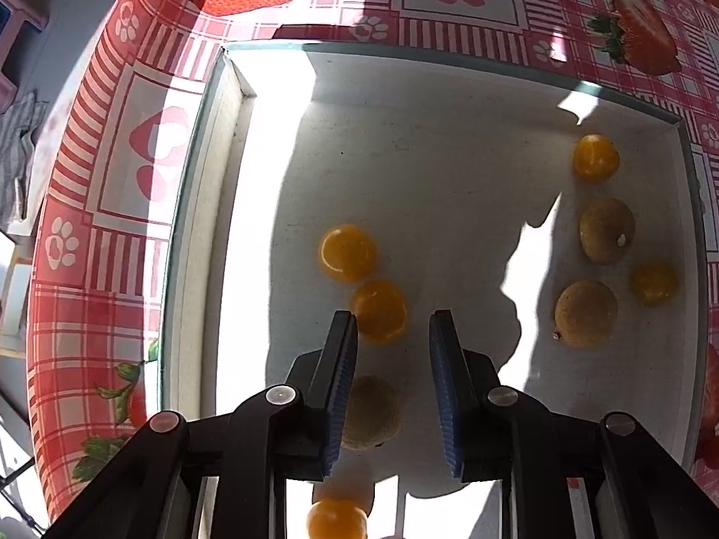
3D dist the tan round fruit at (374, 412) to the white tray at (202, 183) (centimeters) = 9.9
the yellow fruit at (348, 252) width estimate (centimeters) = 2.2
